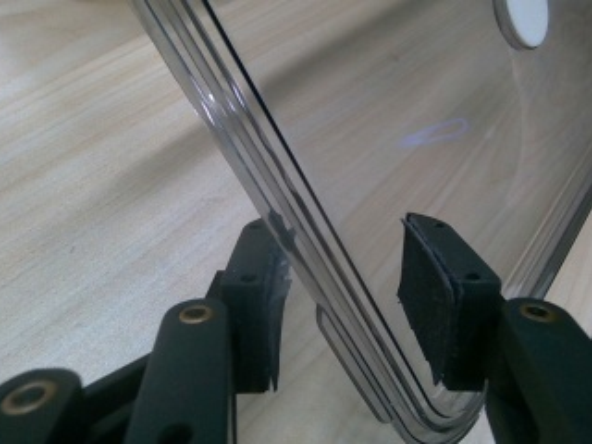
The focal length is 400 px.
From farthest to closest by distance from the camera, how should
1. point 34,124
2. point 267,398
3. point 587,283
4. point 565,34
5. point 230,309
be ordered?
point 565,34 → point 587,283 → point 34,124 → point 267,398 → point 230,309

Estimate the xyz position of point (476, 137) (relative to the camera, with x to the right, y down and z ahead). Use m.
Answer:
(0.093, -0.043, 0.204)

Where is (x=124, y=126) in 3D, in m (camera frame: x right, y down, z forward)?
(-0.066, -0.037, 0.156)

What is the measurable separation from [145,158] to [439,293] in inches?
4.68

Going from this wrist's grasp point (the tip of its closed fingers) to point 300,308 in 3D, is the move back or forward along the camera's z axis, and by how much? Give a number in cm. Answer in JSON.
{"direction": "forward", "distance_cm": 2.9}

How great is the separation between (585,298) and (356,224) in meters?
0.110

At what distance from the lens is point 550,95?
233 millimetres

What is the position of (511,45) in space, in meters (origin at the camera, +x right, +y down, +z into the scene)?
(0.135, -0.111, 0.246)

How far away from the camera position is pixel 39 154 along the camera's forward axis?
14.3 cm

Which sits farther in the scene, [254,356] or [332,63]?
[332,63]

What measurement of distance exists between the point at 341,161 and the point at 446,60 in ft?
0.345

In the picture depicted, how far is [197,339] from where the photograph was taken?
6.2cm

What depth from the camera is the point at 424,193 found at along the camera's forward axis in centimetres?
17.9

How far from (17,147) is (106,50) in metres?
0.056

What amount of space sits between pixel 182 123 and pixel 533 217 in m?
0.168

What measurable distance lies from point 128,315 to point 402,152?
13.3 centimetres

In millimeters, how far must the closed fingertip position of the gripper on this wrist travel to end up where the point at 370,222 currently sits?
56

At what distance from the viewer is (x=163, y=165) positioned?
15.3 centimetres

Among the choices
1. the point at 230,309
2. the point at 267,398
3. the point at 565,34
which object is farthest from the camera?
the point at 565,34

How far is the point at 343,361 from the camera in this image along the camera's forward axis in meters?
0.134

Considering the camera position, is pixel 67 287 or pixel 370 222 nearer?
pixel 67 287

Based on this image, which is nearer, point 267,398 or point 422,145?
point 267,398

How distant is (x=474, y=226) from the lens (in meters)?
0.179

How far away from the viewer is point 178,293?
0.134 m

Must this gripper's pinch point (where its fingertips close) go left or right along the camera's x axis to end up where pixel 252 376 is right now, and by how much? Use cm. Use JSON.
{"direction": "left", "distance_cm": 2.0}

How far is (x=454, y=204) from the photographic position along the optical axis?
0.181 m

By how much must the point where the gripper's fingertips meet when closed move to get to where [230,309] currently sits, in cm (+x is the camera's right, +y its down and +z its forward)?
(-2.4, 0.8, -4.1)
